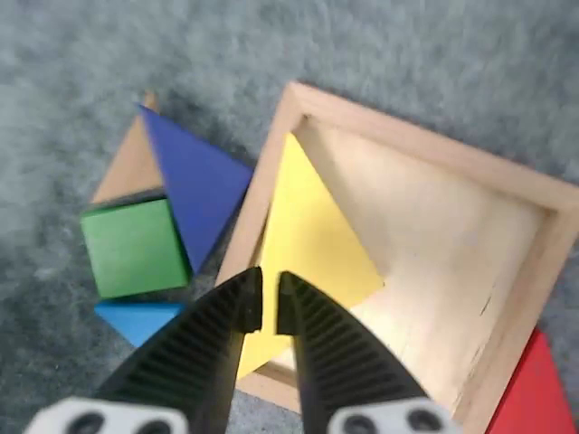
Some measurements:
The true width of the green square is 3.8 cm.
The distance from the yellow triangle @ (313, 235) to the green square @ (135, 246) is 7.1 cm.
